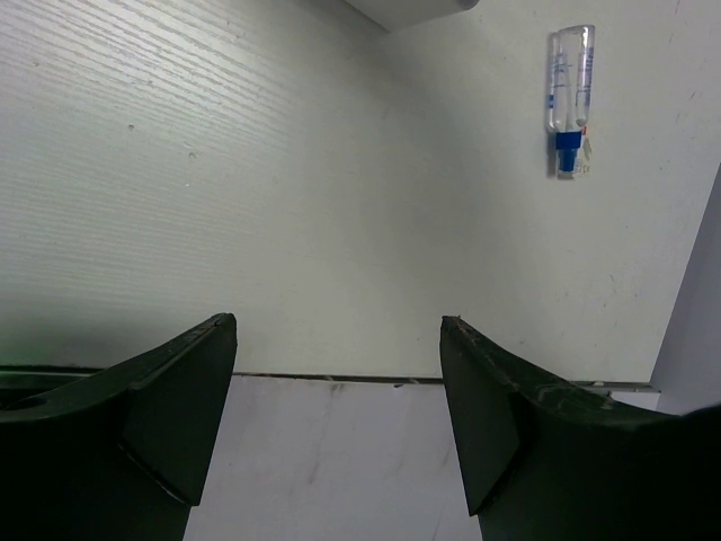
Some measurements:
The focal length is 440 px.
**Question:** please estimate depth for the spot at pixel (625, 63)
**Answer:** 18.9 inches or so.

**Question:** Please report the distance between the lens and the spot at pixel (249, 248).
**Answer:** I'd say 11.4 inches.

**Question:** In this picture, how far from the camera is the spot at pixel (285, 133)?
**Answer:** Its depth is about 11.3 inches.

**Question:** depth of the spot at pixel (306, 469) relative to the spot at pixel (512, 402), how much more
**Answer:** About 10.8 inches.

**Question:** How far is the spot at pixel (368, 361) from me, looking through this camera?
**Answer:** Maybe 14.5 inches.

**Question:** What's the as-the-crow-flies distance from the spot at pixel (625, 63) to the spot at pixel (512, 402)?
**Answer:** Close to 21.5 inches.

